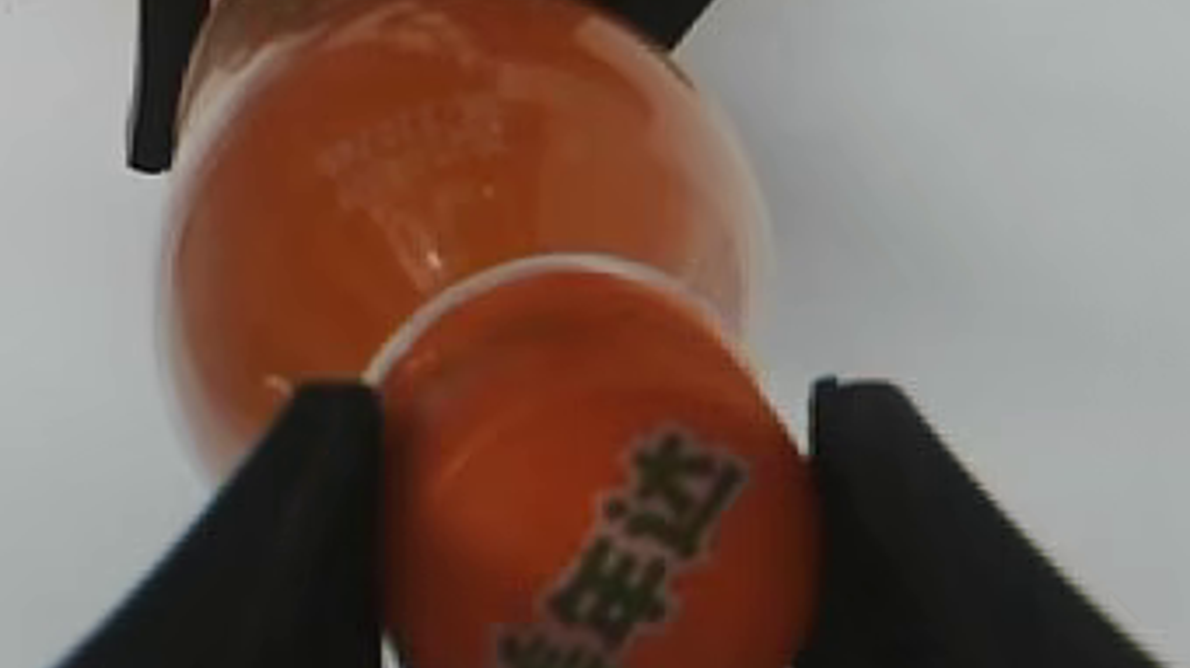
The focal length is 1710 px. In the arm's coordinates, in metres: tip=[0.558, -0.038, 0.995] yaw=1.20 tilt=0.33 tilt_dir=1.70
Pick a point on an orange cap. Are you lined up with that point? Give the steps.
Orange cap: pixel (614, 599)
Where the gripper would land: (601, 528)
Gap right in the picture ≈ -0.005 m
Gap up in the picture ≈ 0.004 m
Picture right, in the arm's axes = (cos(yaw), sin(yaw)) = (cos(1.20), sin(1.20)) = (0.362, 0.932)
Picture up, in the arm's axes = (-sin(yaw), cos(yaw)) = (-0.932, 0.362)
Move = gap right · picture right + gap up · picture up = -0.005 · (0.362, 0.932) + 0.004 · (-0.932, 0.362) = (-0.006, -0.003) m
Target = tip + move = (0.558, -0.038) + (-0.006, -0.003) = (0.552, -0.041) m
Length of the move = √((-0.006)² + (-0.003)²) = 0.007 m
Lined up (within 0.02 m)? 0.007 < 0.02, so yes
